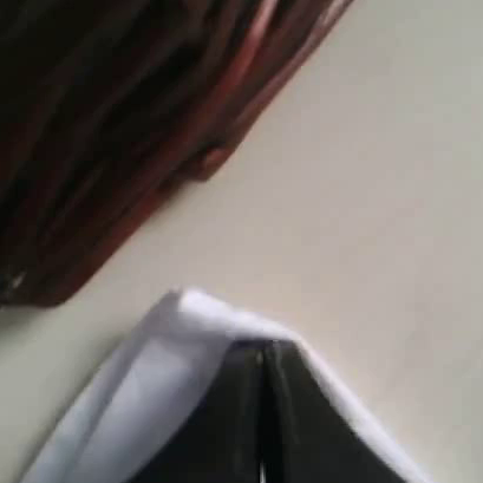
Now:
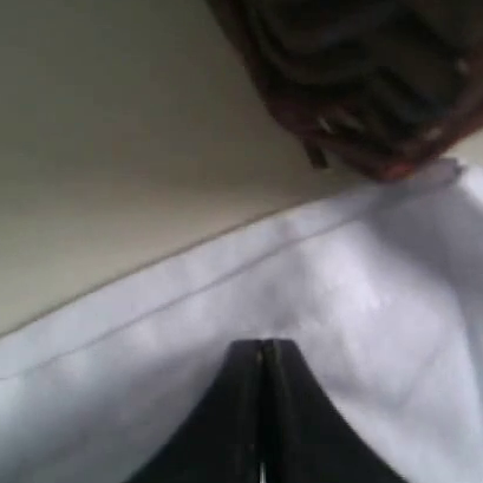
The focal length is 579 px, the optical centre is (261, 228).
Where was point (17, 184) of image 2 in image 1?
out of view
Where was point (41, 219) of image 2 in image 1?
out of view
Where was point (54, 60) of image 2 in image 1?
out of view
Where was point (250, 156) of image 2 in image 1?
out of view
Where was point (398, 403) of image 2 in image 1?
out of view
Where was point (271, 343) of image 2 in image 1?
on the gripper
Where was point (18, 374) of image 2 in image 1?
out of view
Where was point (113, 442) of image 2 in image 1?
out of view
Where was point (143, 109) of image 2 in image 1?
out of view
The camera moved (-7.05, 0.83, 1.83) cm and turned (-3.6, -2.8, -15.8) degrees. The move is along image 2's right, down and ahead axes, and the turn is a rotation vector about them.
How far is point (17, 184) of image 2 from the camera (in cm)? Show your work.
Same point in image 1: out of view, so can't triangulate
Depth ~ 13.4 cm
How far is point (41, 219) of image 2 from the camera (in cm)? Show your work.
Same point in image 1: out of view, so can't triangulate
Depth ~ 13.2 cm
